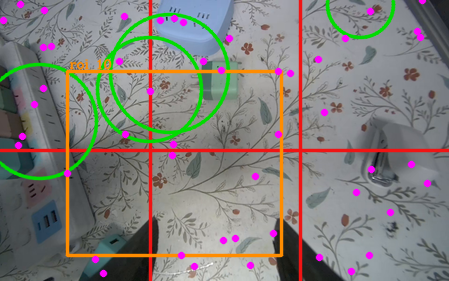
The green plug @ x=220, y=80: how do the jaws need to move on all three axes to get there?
right by 7 millimeters; up by 59 millimeters; forward by 137 millimeters
